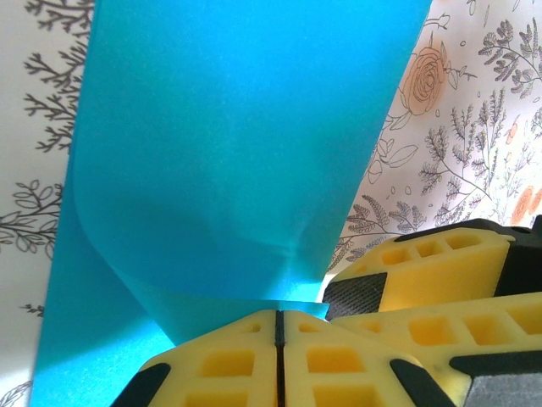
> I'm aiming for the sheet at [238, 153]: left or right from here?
left
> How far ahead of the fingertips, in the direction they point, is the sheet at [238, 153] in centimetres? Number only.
1.9
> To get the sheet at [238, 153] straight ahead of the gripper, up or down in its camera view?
up
